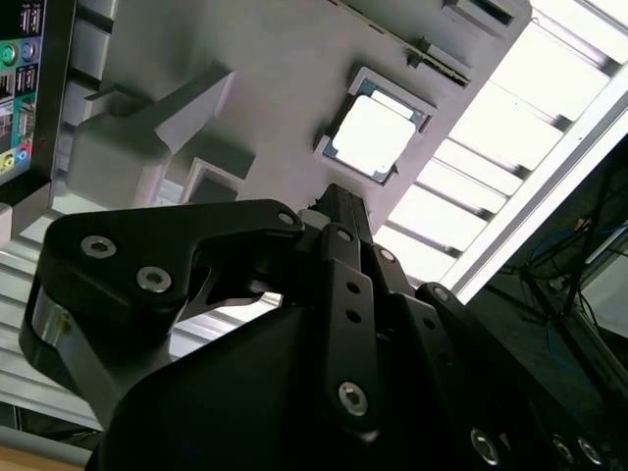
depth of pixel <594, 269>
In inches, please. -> 45.6 in
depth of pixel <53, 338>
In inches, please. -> 3.0 in
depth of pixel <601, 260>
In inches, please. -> 44.8 in
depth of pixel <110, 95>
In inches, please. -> 9.4 in
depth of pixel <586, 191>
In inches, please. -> 45.4 in
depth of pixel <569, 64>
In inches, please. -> 9.4 in
